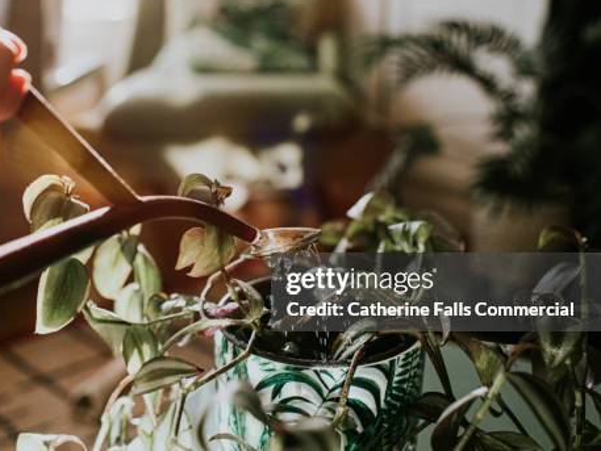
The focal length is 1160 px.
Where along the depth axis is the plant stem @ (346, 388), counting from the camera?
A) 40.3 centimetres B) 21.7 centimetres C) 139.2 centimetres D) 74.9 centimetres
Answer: D) 74.9 centimetres
